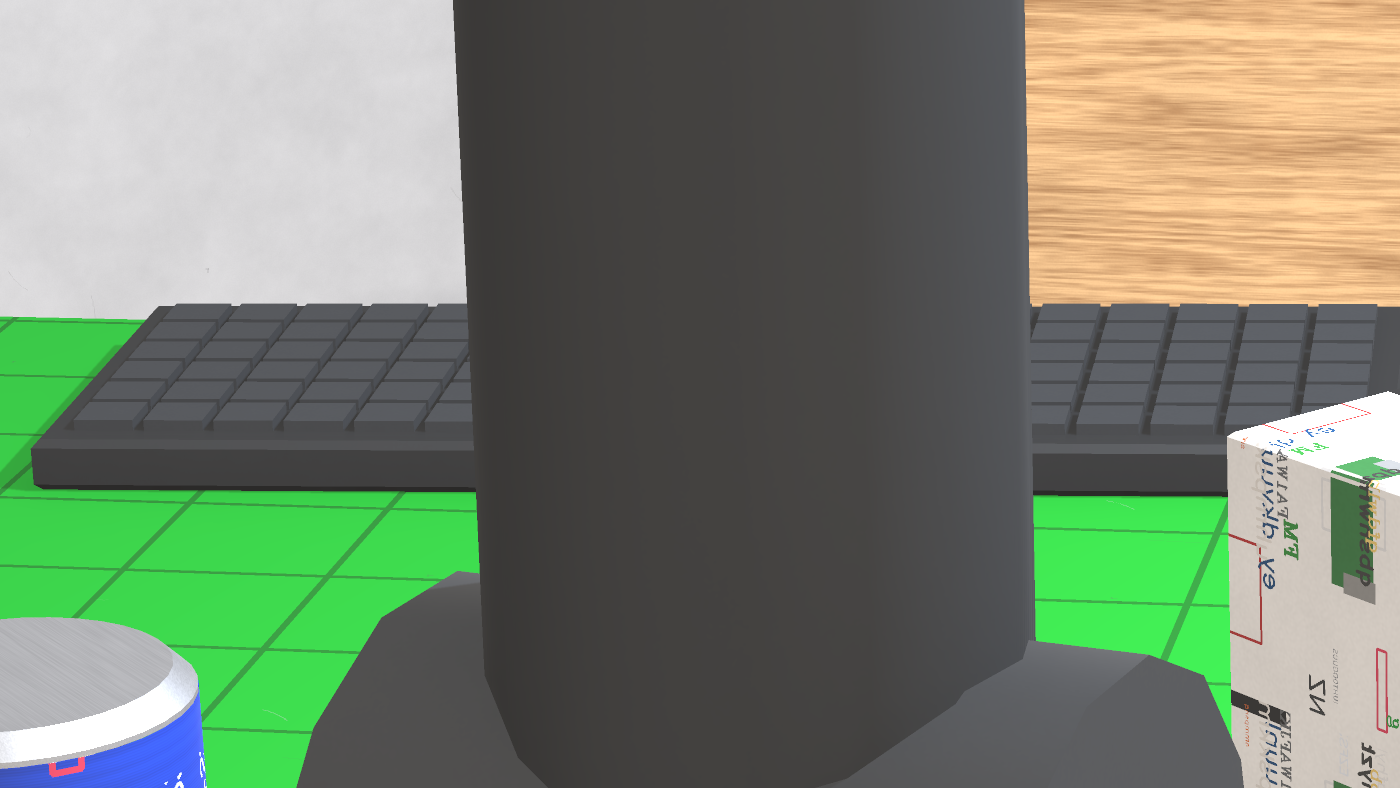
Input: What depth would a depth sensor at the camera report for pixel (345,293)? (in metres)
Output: about 4.02 metres
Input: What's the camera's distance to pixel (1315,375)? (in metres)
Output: about 1.41 metres
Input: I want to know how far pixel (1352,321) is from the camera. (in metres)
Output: about 1.45 metres
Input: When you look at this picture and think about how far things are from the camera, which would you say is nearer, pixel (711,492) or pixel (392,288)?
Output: pixel (711,492)
